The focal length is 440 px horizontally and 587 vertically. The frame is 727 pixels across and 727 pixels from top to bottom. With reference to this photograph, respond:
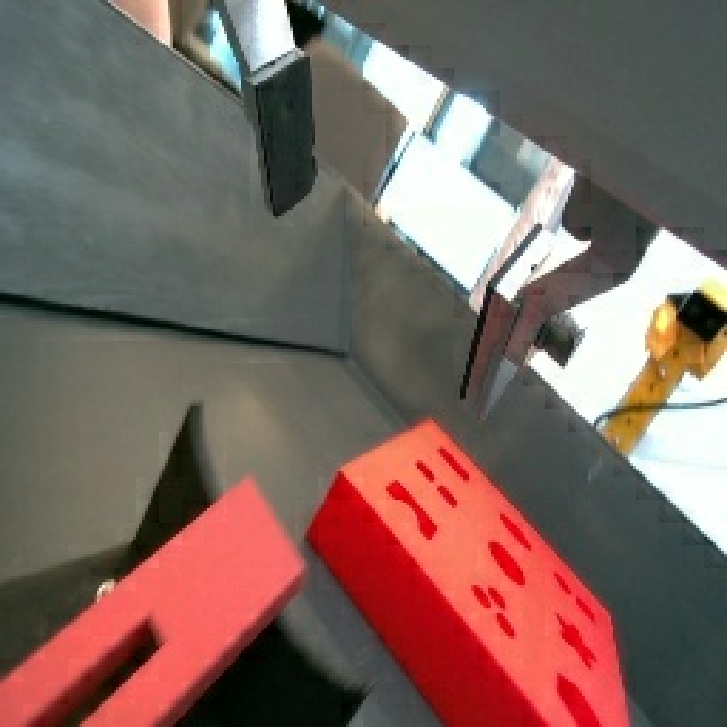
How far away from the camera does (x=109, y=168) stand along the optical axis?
1.174ft

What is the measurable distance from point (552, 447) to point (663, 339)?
6.62 inches

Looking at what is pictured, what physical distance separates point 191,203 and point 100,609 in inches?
13.17

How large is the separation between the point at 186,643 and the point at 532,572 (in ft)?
1.064

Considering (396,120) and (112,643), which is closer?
(112,643)

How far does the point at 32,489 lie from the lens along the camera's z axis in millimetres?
216

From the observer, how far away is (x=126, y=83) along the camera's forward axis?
0.380m

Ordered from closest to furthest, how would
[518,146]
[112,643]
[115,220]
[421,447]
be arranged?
[112,643]
[115,220]
[421,447]
[518,146]

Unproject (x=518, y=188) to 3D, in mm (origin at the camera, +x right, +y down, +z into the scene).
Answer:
(891, -716, 2412)

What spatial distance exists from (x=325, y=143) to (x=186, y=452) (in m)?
1.374

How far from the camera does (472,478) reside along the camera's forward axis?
461 millimetres

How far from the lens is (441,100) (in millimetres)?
2605

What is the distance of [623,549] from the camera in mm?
486

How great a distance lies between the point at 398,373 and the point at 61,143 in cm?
42.9

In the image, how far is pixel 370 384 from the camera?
0.624 m

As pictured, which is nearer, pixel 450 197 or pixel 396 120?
pixel 396 120

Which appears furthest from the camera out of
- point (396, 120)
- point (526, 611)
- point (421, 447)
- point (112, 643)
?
point (396, 120)

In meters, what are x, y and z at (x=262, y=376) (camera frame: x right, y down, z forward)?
(-0.093, 0.010, 0.444)

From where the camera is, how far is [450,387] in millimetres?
589

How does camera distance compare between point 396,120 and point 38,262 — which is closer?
point 38,262

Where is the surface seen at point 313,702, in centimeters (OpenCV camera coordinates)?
(-1.6, 9.5, 16.4)

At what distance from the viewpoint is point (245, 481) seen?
187 mm

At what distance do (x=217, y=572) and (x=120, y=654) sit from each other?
3.7 centimetres
